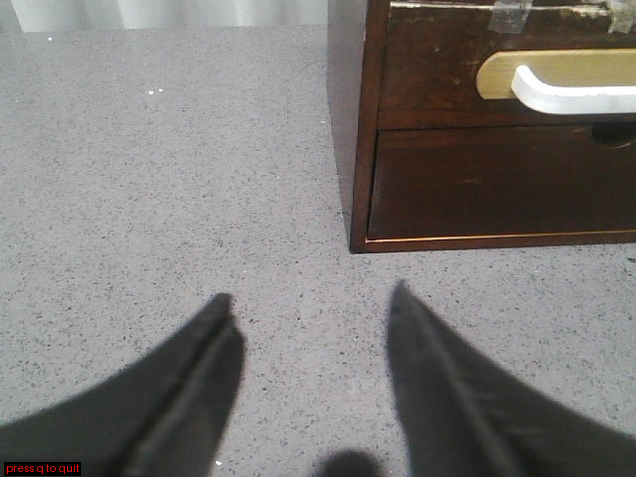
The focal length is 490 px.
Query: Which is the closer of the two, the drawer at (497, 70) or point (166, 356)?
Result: It's point (166, 356).
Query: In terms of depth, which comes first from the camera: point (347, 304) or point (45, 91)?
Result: Point (347, 304), it seems.
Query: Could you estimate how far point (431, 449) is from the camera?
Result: About 94mm.
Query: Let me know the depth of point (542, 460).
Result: That's 63mm.
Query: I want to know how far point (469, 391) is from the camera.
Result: Roughly 81mm from the viewpoint.
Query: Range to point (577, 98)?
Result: It's roughly 260mm from the lens.
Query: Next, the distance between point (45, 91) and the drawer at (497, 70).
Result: It comes to 522mm.
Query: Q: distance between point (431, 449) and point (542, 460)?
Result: My estimate is 34mm.
